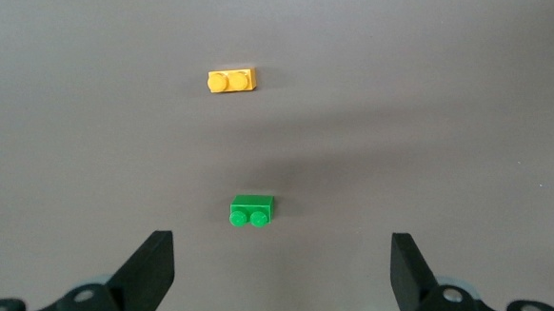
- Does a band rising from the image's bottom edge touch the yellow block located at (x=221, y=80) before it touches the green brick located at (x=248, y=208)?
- no
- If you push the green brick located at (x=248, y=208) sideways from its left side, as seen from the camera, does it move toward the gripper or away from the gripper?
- toward the gripper
